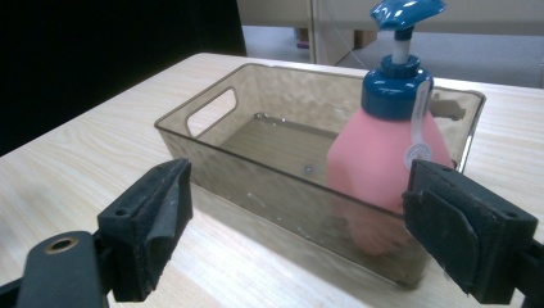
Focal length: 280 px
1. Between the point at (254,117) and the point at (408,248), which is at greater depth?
The point at (254,117)
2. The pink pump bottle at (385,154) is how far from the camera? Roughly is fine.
Around 159 mm
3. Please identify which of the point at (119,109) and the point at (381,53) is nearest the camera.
The point at (119,109)
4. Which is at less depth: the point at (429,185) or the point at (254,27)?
The point at (429,185)
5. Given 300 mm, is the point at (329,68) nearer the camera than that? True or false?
False
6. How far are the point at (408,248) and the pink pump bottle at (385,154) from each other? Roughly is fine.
Around 59 mm
